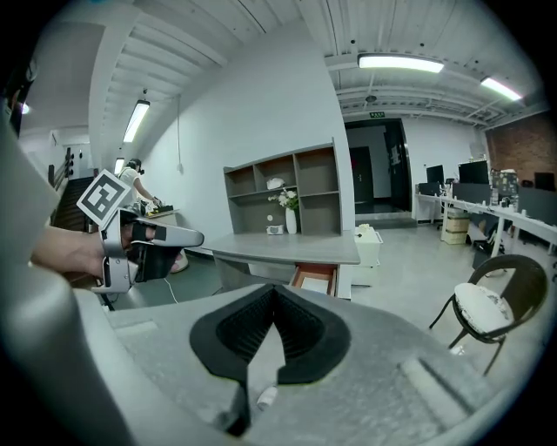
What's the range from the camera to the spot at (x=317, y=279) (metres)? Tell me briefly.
0.61m, roughly.
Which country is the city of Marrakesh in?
Morocco
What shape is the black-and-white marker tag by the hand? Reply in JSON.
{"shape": "square"}
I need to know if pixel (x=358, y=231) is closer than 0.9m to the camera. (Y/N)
N.
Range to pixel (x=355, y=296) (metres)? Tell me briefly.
Around 1.07m.
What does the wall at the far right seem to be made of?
It seems to be made of brick.
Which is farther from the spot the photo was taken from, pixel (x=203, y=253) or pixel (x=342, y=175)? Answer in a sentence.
Pixel (x=203, y=253) is further away.
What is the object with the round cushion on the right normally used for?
Sitting on
